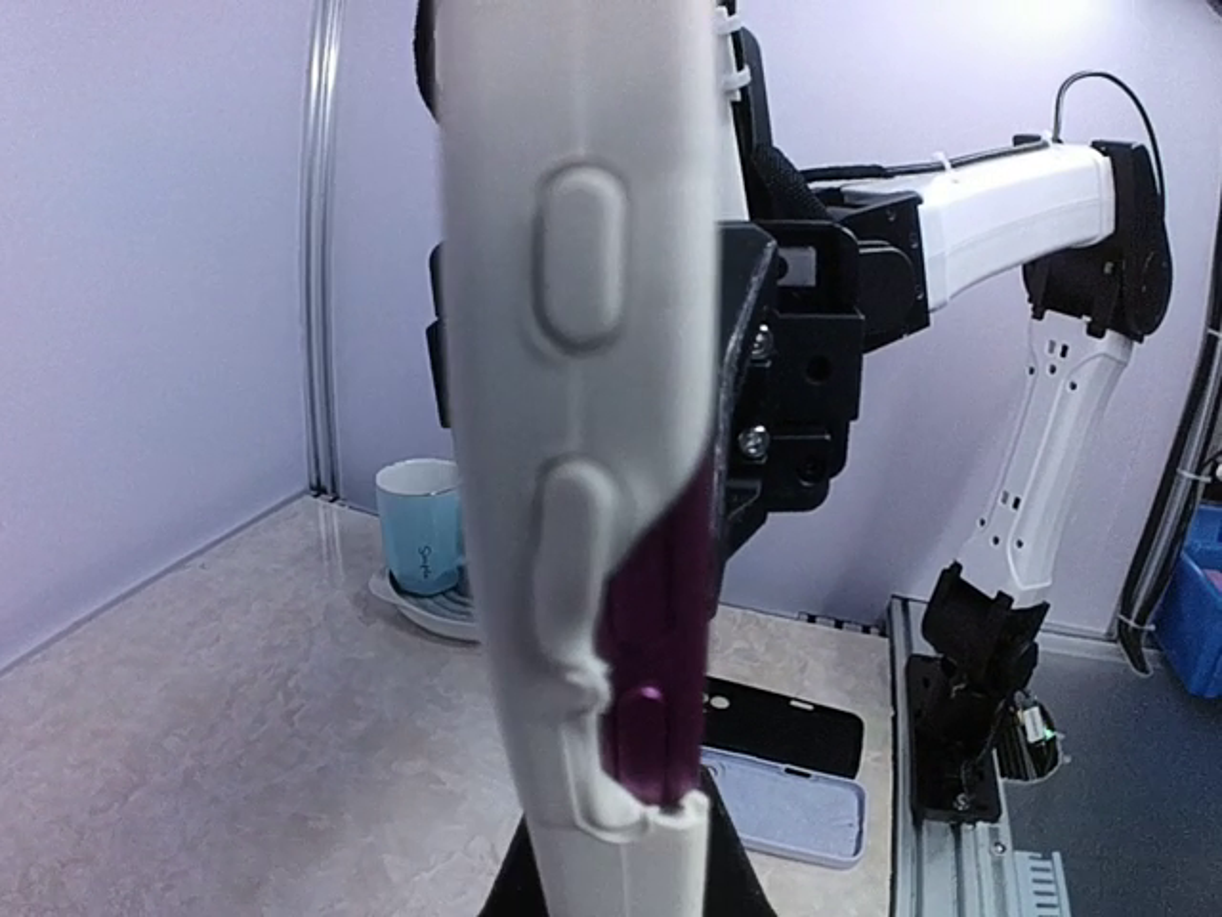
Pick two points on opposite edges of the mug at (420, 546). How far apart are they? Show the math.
Real span: about 12.4 cm
Opposite edges: (415, 461), (424, 594)
Apparent span = sqrt((424 - 415)^2 + (594 - 461)^2) = 133 px
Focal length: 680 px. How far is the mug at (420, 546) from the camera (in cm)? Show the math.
Distance = focal length * real span / apparent span = 680 * 12.4 / 133 = 63.4 cm
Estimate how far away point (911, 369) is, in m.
0.607
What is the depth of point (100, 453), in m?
0.528
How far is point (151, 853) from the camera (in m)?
0.304
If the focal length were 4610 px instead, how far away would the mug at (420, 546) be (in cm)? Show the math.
Distance = focal length * real span / apparent span = 4610 * 12.4 / 133 = 429.8 cm
